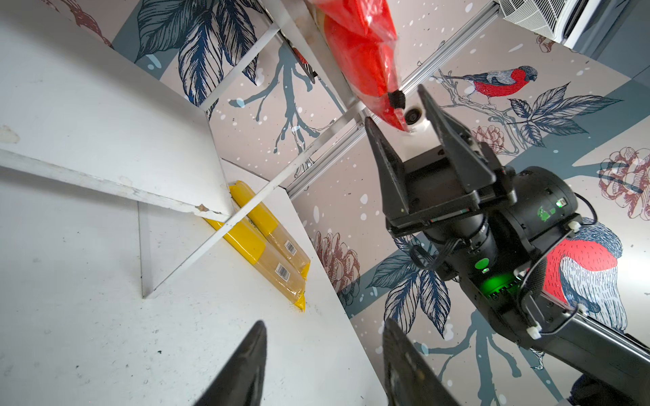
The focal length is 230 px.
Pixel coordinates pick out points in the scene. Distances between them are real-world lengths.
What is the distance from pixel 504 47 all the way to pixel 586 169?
1.371ft

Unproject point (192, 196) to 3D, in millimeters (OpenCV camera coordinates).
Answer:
(-126, -1, 219)

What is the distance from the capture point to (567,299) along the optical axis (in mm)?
541

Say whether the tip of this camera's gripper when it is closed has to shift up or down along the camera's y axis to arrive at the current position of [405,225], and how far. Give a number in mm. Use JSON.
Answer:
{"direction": "up", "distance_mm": 27}

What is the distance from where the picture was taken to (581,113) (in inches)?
23.46

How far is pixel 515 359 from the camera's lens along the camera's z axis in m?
0.560

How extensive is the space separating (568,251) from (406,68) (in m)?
0.674

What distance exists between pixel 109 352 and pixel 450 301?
0.723 meters

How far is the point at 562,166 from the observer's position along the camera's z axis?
1.940ft

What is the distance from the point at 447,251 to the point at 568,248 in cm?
59.2

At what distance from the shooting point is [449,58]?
31.77 inches

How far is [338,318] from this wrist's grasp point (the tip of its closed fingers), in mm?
616

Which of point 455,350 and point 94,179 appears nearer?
point 94,179

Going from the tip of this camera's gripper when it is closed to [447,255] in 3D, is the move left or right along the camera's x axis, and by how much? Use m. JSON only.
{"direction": "right", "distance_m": 0.119}

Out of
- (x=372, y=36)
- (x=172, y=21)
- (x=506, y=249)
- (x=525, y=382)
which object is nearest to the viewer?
(x=372, y=36)

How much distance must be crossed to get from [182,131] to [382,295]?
0.692 m

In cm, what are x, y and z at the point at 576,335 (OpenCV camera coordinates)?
(26.2, 13.4, 23.7)

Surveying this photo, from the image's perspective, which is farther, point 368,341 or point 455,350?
point 368,341

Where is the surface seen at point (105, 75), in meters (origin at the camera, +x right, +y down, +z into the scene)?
(-0.212, -0.112, 0.222)

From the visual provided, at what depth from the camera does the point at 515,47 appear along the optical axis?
0.709 metres

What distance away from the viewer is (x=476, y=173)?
16.4 centimetres

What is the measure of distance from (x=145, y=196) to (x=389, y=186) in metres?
0.196

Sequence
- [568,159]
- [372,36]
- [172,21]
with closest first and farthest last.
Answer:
[372,36]
[172,21]
[568,159]

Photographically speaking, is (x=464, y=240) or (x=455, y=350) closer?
(x=464, y=240)

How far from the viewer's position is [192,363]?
0.285 m

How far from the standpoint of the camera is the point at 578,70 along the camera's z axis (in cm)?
61.7

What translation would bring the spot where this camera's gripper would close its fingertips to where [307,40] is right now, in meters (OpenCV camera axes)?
(-0.010, -0.151, 0.061)
